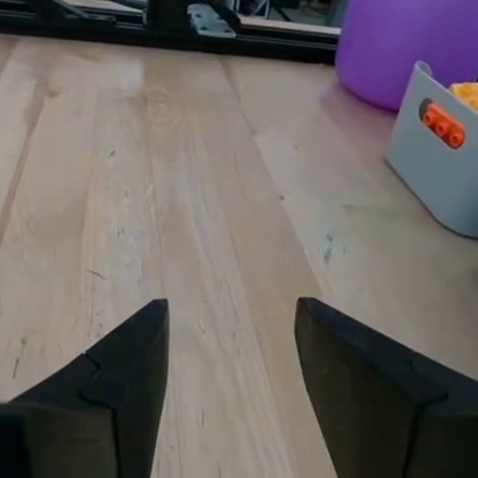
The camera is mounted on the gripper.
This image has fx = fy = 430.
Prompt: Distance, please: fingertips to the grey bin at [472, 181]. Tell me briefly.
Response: Estimated at 264 mm.

